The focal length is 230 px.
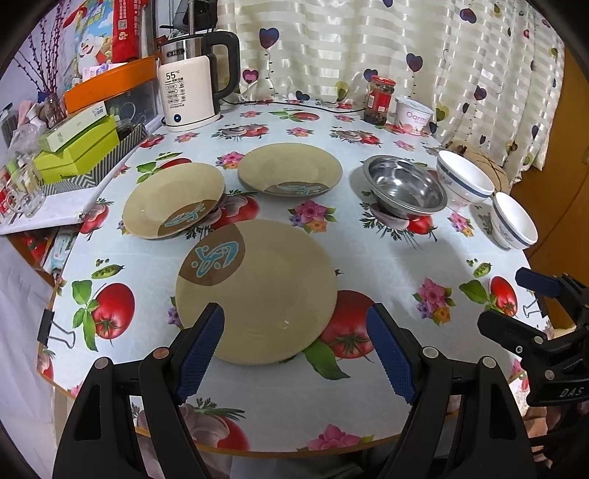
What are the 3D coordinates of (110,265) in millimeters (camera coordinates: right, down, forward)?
(-224, 22, 211)

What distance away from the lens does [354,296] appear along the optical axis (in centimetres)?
20.8

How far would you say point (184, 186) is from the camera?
0.932ft

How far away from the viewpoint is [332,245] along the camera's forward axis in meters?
0.246

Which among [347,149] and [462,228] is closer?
[462,228]

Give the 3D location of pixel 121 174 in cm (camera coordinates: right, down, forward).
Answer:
(-32.4, -13.8, 32.2)

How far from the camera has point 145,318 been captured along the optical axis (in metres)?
0.179

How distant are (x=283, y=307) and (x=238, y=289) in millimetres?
46

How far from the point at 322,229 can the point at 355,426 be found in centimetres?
20.6

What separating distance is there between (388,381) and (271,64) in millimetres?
698

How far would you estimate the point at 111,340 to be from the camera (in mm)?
158

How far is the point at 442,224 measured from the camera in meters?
0.282

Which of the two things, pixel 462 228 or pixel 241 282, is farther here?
pixel 462 228

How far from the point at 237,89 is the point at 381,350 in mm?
697

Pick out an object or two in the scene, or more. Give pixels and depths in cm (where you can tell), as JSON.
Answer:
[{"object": "binder clip", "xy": [52, 328]}, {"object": "red-labelled jar", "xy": [379, 100], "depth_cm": 45.3}, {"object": "white kettle", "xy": [195, 85], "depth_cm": 36.7}, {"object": "yogurt tub", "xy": [414, 114], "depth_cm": 45.5}, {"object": "twine ball", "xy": [486, 166]}, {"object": "round table", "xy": [387, 265], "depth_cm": 23.2}]

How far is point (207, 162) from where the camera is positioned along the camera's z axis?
34.0cm

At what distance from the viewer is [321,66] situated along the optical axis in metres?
0.490

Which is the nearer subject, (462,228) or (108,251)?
(108,251)
